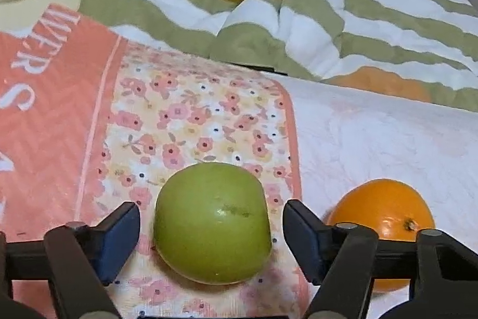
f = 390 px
[request] Determine whether the green apple seen at (211,232) is narrower than 0.07 m. True or false?
[reply] true
